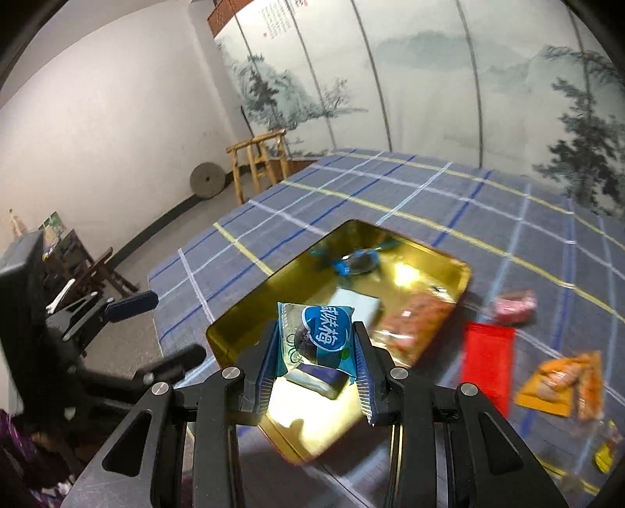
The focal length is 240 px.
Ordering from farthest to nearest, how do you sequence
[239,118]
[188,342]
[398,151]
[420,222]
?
[239,118]
[398,151]
[420,222]
[188,342]

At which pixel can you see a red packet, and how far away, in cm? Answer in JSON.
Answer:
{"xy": [486, 360], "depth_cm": 16.4}

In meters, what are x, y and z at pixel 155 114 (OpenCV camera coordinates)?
(-1.910, -1.820, 2.006)

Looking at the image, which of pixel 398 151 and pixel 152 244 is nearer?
pixel 398 151

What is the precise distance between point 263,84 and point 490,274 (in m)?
1.953

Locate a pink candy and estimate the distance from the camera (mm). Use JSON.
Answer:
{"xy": [512, 305], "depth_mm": 174}

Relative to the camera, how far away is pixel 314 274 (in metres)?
0.310

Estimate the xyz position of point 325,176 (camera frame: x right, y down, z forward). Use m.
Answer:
(0.032, -0.226, 0.584)

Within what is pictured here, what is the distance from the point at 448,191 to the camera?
1.293ft

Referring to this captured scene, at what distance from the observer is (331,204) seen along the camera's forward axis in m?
0.464

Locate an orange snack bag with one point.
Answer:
(563, 383)

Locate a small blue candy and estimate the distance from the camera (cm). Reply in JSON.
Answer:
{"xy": [358, 262], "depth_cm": 29.5}

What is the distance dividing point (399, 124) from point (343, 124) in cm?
41.5

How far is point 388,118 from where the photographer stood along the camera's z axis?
1.014 meters

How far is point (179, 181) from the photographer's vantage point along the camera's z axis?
2616 mm

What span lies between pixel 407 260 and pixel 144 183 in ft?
10.395

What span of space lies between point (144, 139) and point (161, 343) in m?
3.007

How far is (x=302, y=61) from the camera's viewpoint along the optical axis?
3.645 feet

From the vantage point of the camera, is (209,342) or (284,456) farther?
(209,342)

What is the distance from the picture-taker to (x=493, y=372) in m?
0.153

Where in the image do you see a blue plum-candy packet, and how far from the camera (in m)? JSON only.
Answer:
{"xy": [318, 336], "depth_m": 0.103}

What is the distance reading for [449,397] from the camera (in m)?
0.065

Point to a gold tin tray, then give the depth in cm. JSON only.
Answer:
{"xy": [242, 313], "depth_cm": 26.1}
